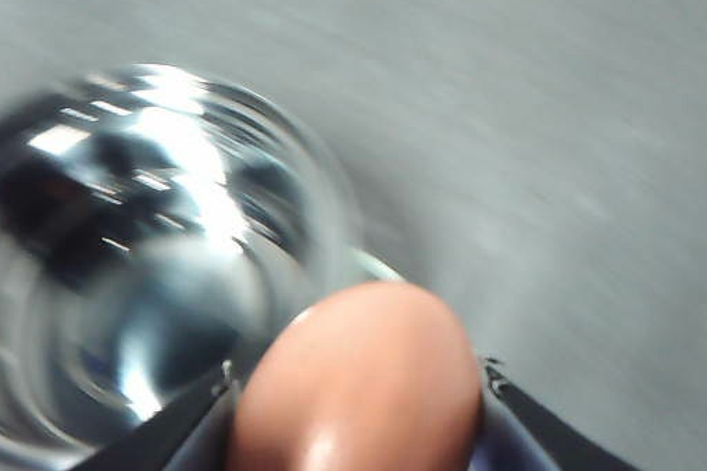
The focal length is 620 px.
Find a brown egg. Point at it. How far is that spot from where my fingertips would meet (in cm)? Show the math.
Where the fingertips would meet: pixel (353, 378), depth: about 13.4 cm
Brown egg: pixel (357, 423), depth: about 9.8 cm
Forward = object depth - fingertip depth = 9.8 - 13.4 = -3.6 cm
Right of the fingertips: about 0.1 cm
Down from the fingertips: about 0.0 cm
Straight-line distance = sqrt(forward^2 + right^2 + down^2) = sqrt((-3.6)^2 + 0.1^2 + 0.0^2) = 3.6 cm
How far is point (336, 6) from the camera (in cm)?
56.2
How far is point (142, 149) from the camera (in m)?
0.368
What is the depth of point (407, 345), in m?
0.108
